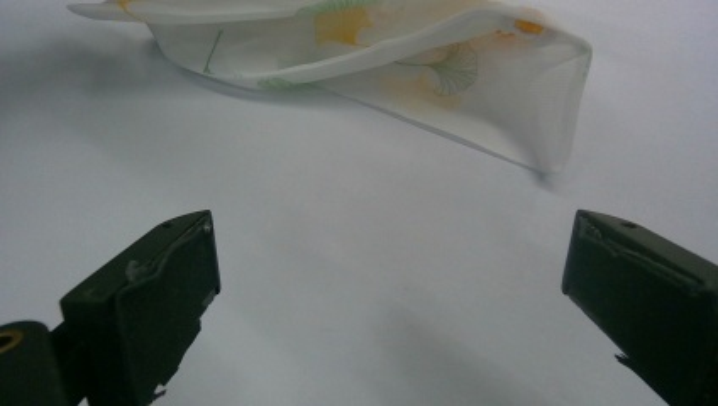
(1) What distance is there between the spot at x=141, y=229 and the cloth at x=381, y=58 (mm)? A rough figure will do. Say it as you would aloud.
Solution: one hundred sixty-two millimetres
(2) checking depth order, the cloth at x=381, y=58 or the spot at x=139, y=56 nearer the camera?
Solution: the cloth at x=381, y=58
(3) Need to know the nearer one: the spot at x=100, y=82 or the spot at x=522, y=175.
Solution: the spot at x=522, y=175
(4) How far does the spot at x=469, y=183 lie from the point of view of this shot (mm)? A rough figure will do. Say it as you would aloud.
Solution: one hundred eighty-six millimetres
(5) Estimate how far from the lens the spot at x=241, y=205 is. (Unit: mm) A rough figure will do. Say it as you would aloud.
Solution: one hundred eighty-four millimetres
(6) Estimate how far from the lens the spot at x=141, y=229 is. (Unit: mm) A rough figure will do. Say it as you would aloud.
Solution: one hundred eighty-one millimetres
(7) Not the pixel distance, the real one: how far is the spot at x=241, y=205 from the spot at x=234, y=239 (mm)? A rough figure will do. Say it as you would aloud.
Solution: nineteen millimetres
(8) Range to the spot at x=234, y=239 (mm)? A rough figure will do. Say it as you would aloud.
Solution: one hundred seventy-four millimetres
